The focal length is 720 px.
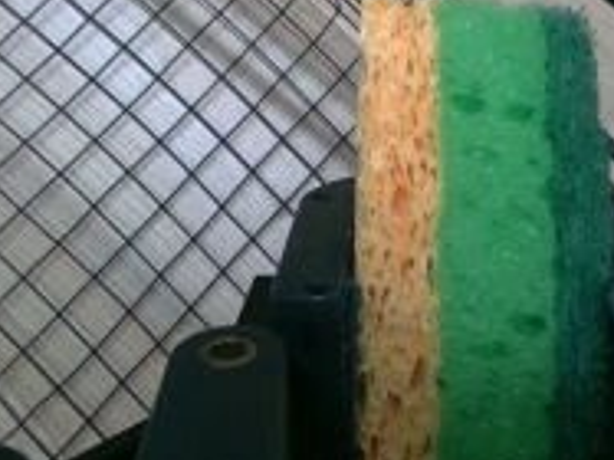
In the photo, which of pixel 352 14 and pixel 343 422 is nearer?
pixel 343 422

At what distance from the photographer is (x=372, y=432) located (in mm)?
77

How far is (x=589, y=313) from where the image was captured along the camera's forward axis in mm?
74

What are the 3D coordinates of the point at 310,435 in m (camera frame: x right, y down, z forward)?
(0.001, 0.022, 0.078)

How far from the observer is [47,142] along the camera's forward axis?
20.7 cm

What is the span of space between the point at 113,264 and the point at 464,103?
5.71 inches

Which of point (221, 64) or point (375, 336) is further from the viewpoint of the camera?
point (221, 64)

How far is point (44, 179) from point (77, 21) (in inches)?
1.84

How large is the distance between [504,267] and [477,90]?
2.0 centimetres

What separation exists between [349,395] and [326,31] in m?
0.15

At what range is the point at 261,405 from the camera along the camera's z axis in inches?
2.57

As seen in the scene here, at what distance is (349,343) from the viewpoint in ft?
0.26

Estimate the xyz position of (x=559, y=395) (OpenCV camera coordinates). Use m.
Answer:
(0.026, 0.017, 0.072)

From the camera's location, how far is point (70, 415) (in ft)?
0.65

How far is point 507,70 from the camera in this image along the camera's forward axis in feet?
0.25

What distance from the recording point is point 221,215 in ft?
0.67

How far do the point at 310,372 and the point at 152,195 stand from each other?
136 millimetres

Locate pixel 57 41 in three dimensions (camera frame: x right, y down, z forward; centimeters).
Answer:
(-7.0, -5.4, 21.1)

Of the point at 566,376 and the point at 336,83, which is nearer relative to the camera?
the point at 566,376

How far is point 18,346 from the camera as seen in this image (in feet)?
0.66
